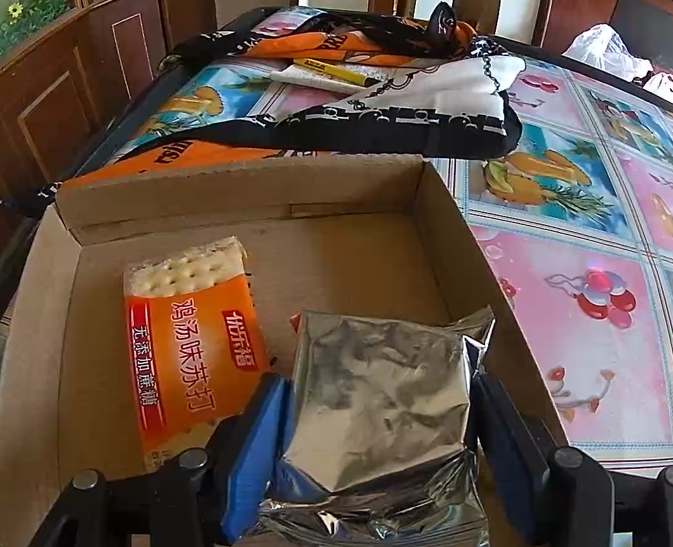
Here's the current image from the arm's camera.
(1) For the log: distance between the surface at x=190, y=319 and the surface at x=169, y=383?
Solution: The distance is about 2.7 centimetres.
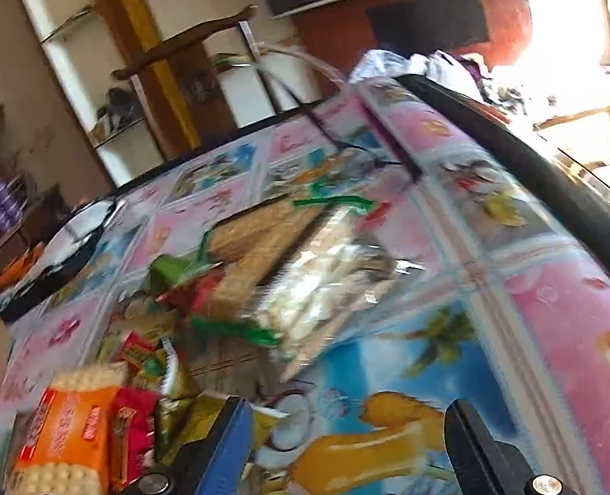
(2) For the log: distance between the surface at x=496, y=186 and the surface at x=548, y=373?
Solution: The distance is about 14.8 centimetres.
